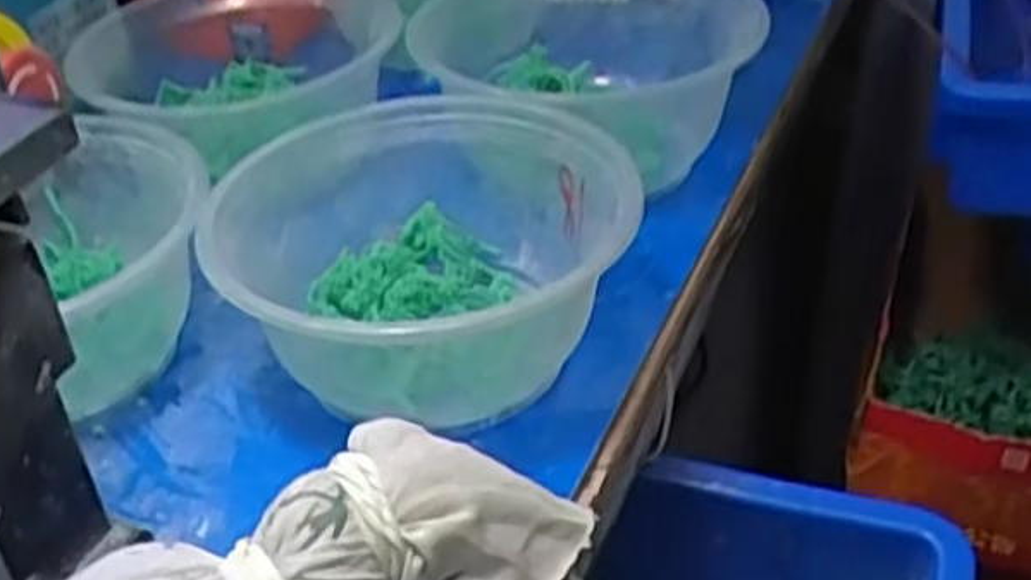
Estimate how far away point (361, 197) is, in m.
0.350
